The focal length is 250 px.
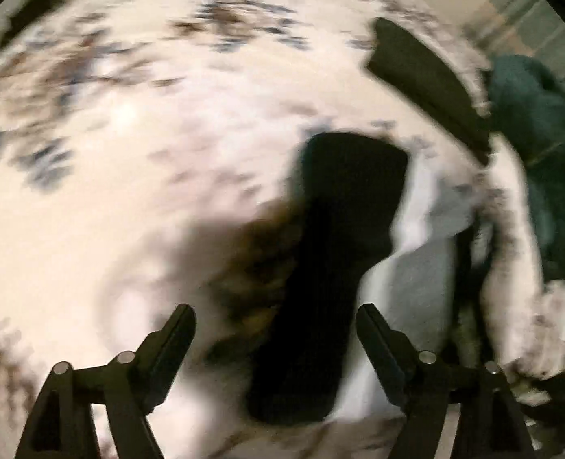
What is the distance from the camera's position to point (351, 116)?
0.270 metres

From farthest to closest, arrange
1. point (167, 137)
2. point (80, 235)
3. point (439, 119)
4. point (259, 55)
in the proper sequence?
point (439, 119) → point (259, 55) → point (167, 137) → point (80, 235)

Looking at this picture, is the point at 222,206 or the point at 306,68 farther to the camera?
the point at 306,68

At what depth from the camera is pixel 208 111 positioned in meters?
0.210

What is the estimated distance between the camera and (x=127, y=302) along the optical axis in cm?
14.9

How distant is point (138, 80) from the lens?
0.195m

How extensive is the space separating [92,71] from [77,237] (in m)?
0.203

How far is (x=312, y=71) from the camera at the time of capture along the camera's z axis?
27.1 centimetres

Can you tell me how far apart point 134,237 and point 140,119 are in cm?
11.2

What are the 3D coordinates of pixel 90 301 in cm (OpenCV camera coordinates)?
(-14.0, 5.1, 13.8)

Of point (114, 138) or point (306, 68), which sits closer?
point (114, 138)

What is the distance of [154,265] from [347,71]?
0.336m

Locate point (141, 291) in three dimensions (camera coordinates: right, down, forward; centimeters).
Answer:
(-10.0, 4.3, 15.5)

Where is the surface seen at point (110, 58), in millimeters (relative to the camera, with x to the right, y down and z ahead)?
(-201, -208, 192)

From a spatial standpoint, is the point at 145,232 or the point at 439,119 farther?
the point at 439,119

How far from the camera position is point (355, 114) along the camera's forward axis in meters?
0.274

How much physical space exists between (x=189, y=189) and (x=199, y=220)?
0.027 metres

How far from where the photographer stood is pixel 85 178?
0.519 feet

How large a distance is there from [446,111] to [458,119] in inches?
1.25

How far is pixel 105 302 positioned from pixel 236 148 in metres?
0.165

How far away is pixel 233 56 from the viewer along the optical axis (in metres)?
0.238

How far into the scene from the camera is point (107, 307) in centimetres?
14.2

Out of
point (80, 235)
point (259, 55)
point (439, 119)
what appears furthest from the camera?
point (439, 119)
